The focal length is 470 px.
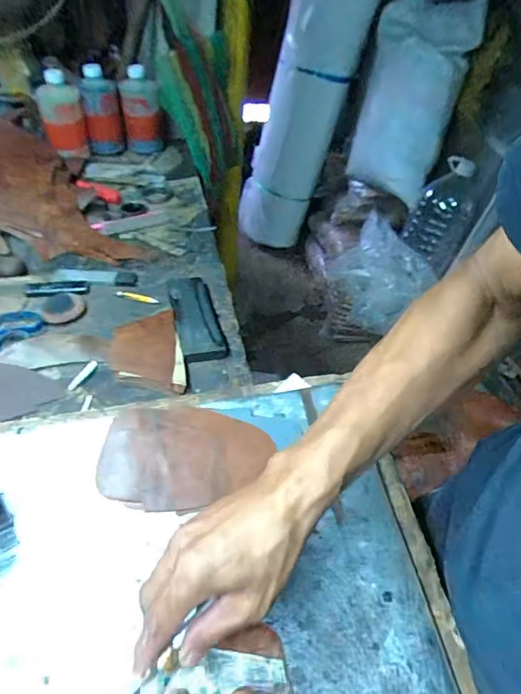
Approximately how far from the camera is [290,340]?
180.2 cm

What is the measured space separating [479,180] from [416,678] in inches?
60.90

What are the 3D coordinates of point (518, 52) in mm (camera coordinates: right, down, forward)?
(860, -984, 1580)

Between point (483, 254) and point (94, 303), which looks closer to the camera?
point (483, 254)

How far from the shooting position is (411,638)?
1.152 ft

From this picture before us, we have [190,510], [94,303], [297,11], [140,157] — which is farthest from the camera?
[297,11]

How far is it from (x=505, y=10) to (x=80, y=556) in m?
1.984

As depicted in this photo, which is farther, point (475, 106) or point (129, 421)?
point (475, 106)

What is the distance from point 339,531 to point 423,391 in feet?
0.477

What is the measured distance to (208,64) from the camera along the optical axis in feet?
3.427

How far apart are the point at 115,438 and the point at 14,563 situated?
0.420ft

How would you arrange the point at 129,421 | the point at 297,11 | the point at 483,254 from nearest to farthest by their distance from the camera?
the point at 483,254 < the point at 129,421 < the point at 297,11

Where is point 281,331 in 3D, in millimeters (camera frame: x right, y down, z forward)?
(79, -61, 1826)

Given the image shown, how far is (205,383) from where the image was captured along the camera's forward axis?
54.0cm

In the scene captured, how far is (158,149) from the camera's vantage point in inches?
37.97

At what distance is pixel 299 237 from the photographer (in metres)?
2.156

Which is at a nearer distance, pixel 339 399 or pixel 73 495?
pixel 339 399

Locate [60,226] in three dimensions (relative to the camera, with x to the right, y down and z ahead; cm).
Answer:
(-31.7, -19.2, 75.1)

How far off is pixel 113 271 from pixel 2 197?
0.851 feet

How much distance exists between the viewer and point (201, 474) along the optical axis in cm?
42.6

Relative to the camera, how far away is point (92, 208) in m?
0.803

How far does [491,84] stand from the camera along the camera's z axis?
5.395 feet

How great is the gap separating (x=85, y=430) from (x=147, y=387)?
3.45 inches
